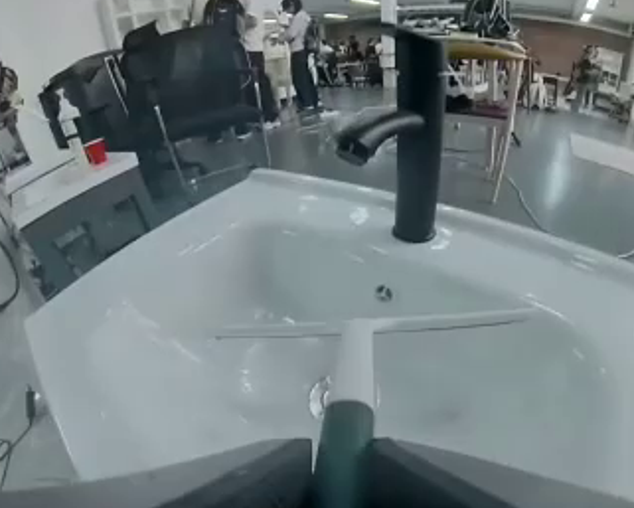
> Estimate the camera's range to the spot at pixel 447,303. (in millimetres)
245
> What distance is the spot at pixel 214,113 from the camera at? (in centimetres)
158.2
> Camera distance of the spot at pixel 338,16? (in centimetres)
516.4
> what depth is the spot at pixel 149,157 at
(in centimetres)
219.5
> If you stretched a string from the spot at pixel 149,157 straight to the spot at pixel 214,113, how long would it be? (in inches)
37.7
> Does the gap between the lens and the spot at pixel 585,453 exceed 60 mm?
Yes
